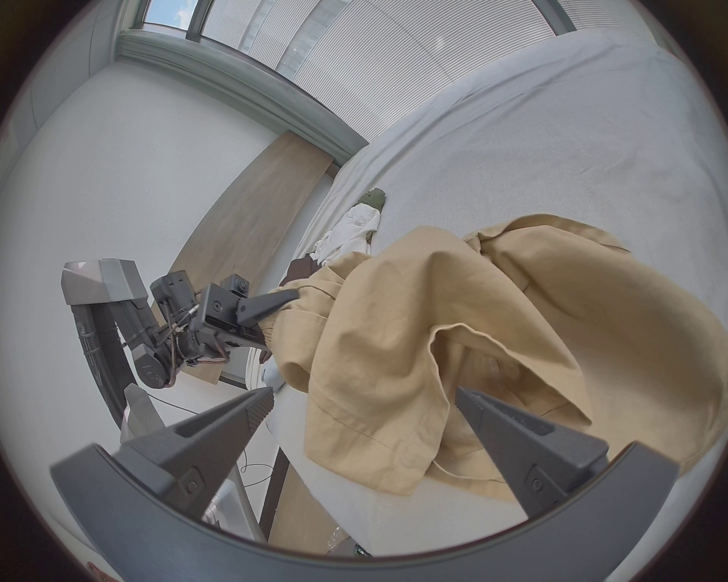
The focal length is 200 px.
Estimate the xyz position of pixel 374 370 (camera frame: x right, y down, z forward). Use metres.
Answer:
(0.007, 0.052, 0.127)

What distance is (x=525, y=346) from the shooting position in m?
0.092

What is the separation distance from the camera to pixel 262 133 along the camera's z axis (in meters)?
1.009

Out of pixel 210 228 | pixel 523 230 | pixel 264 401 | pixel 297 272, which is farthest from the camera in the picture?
pixel 210 228

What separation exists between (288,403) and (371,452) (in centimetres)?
31.9

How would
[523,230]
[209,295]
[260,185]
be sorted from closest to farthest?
[523,230] → [209,295] → [260,185]

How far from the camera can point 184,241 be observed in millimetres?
702

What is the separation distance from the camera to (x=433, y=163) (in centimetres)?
36.4

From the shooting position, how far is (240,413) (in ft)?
0.201

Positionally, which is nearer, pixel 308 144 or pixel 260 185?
pixel 260 185

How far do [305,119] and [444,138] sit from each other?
1.036 m

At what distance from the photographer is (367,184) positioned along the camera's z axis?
0.588m

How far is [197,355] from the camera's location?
0.664 feet

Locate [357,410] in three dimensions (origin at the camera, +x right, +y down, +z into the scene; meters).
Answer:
(-0.004, 0.082, 0.124)

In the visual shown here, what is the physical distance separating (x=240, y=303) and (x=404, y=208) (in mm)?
331

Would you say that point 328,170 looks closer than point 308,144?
No

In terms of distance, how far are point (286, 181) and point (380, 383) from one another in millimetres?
1206

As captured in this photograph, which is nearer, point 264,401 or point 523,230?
point 264,401

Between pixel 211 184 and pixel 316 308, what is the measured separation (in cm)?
113.8

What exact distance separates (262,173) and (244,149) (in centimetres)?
26.2

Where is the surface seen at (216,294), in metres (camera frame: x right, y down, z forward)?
(-0.153, 0.003, 0.176)

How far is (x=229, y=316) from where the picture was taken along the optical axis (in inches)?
7.14

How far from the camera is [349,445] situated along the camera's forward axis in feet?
0.407
